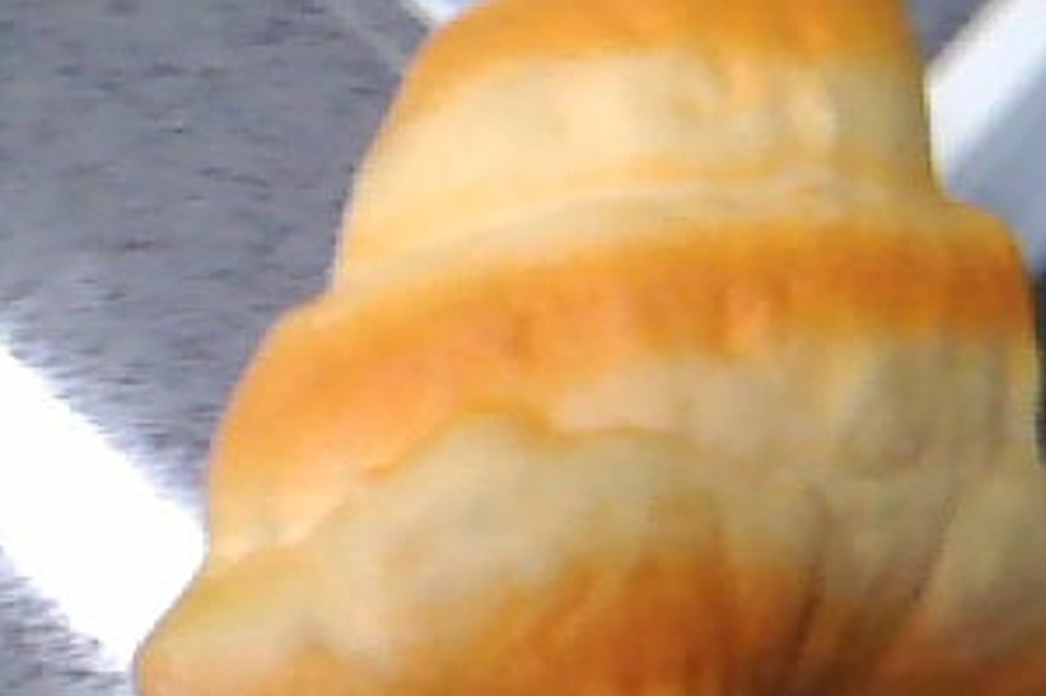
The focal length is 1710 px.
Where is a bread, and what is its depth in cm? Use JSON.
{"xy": [638, 456], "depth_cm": 11.4}
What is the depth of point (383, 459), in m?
0.12
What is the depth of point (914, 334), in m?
0.12
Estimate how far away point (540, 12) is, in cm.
13.0
